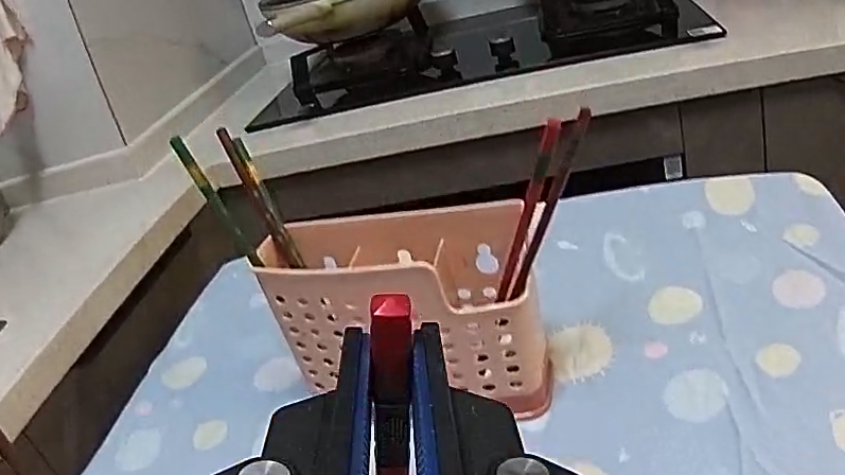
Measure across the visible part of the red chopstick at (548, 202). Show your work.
Actual size ≈ 13.0 cm
Opposite edges: (512, 299), (584, 107)
Size in pixels = sqrt((584 - 512)^2 + (299 - 107)^2) = 205 px
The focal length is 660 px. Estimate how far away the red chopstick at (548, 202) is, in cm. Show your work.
Depth = focal length * actual size / size in pixels = 660 * 13.0 / 205 = 41.9 cm
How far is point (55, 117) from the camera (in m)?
0.993
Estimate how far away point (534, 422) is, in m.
0.434
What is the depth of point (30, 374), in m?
0.565
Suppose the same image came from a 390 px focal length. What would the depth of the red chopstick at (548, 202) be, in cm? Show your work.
Depth = focal length * actual size / size in pixels = 390 * 13.0 / 205 = 24.7 cm
